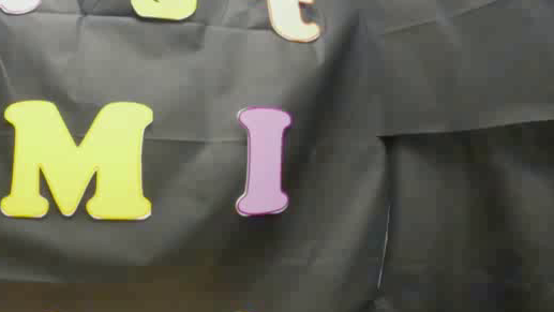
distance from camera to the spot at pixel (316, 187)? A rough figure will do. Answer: Roughly 39 in from the viewpoint.
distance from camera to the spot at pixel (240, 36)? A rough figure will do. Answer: Roughly 39 in from the viewpoint.
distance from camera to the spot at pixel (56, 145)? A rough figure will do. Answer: Roughly 25 in from the viewpoint.
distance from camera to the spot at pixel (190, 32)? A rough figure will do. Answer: Roughly 36 in from the viewpoint.
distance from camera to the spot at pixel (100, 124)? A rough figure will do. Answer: Roughly 28 in from the viewpoint.
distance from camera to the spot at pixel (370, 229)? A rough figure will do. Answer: Roughly 40 in from the viewpoint.
